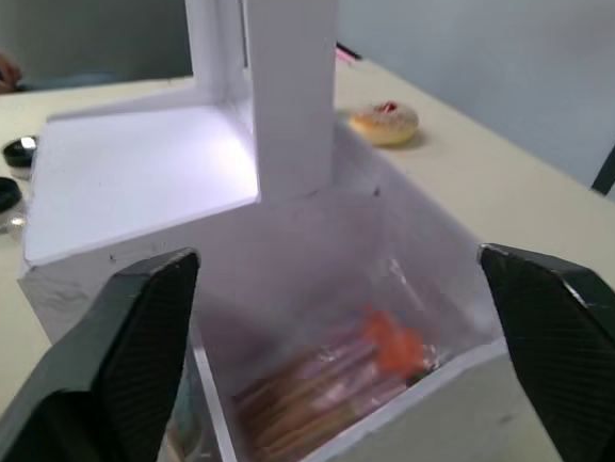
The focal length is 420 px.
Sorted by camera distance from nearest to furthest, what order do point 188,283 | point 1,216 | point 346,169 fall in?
point 188,283, point 346,169, point 1,216

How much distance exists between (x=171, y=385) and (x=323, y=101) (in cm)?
13.4

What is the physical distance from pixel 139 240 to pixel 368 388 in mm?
132

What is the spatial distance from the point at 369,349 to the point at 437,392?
0.373ft

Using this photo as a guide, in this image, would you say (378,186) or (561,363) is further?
(378,186)

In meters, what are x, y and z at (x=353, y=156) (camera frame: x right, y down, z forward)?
(0.023, -0.037, 0.206)

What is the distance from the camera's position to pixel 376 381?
21.5 cm

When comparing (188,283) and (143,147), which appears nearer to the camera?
(188,283)

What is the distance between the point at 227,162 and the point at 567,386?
19.1 cm

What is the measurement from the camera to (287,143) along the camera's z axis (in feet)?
0.601

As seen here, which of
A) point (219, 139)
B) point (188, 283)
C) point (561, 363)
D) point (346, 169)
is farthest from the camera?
point (219, 139)

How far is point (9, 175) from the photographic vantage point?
43.3cm

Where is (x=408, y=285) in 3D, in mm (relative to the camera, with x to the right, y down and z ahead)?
(57, 31, 238)

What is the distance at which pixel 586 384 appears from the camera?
2.59 inches

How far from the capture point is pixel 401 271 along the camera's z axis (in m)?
0.242

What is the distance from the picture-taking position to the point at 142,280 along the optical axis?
0.240ft

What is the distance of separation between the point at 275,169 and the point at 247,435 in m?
0.131

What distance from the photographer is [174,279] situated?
0.276ft

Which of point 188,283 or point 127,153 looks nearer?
point 188,283

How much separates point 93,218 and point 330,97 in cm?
11.9

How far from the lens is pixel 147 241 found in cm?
18.2

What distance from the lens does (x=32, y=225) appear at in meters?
0.185

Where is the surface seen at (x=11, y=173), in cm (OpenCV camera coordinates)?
(-31.3, -6.1, 43.5)
